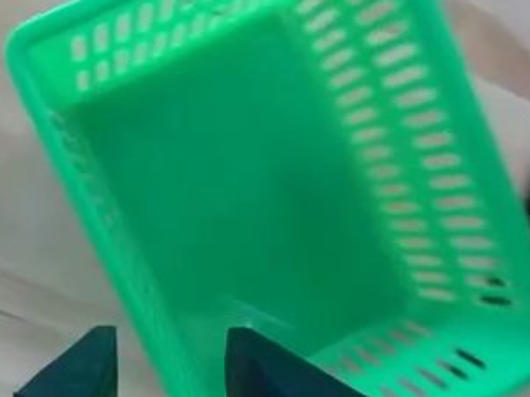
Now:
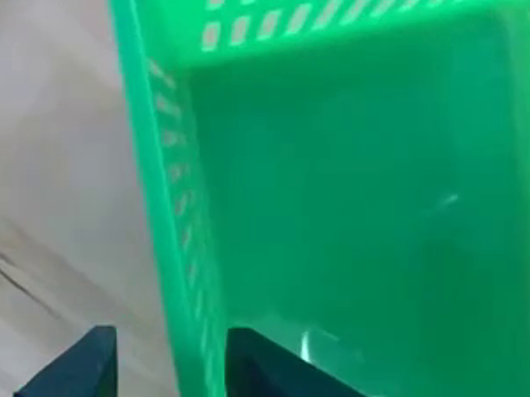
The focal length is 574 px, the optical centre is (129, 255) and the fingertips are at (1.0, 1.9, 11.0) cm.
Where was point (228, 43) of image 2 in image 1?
[96, 81]
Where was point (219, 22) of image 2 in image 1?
[86, 69]
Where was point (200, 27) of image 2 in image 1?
[73, 76]
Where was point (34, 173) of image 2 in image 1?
out of view
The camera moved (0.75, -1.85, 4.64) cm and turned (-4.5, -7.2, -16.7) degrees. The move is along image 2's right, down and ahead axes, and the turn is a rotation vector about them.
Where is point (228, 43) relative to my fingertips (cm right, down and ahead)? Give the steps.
Match in image 1: (96, 81)
Lens distortion: small
Corrected for the turn = (96, 81) rotated by (4.5, 7.2, 16.7) degrees = (227, 38)
Disparity in y = 38 - 43 = -5 px, too small to triangulate
Depth by eye ≈ 15.2 cm
Right of the camera = (x - centre x) × depth / focal length = (228 - 129) × 15.2 / 574 = 2.6 cm
Down from the camera = (y - centre y) × depth / focal length = (43 - 255) × 15.2 / 574 = -5.6 cm
From the fingertips = (right, down, depth) - fingertips = (2.6, -5.6, 15.2) - (1.0, 1.9, 11.0) = (1.6, -7.5, 4.2) cm
Would closing now pinch that exact spot? no
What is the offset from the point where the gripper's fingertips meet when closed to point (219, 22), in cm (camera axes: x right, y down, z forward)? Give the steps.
Match in image 1: (86, 69)
Lens distortion: small
Corrected for the turn = (86, 69) rotated by (4.5, 7.2, 16.7) degrees = (221, 23)
Disparity in x = 221 - 219 = 2 px, too small to triangulate
Depth by eye ≈ 13.4 cm
Right of the camera = (x - centre x) × depth / focal length = (219 - 129) × 13.4 / 574 = 2.1 cm
Down from the camera = (y - centre y) × depth / focal length = (22 - 255) × 13.4 / 574 = -5.4 cm
From the fingertips = (right, down, depth) - fingertips = (2.1, -5.4, 13.4) - (1.0, 1.9, 11.0) = (1.1, -7.3, 2.4) cm
Would closing now pinch that exact spot? no
